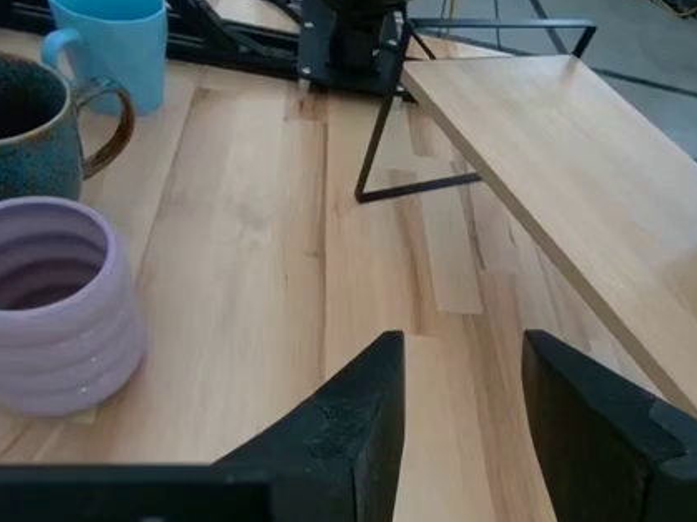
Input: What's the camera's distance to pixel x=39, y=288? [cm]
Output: 35.2
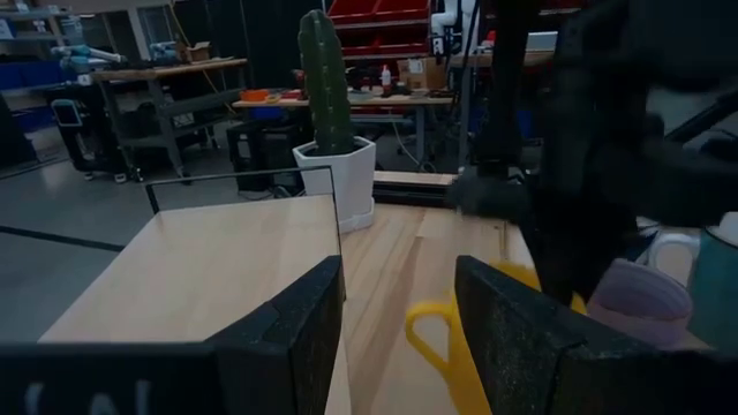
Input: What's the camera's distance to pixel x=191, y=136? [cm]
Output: 373.0
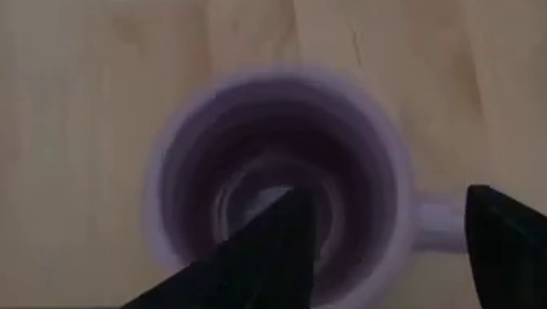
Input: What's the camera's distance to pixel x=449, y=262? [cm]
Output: 26.1
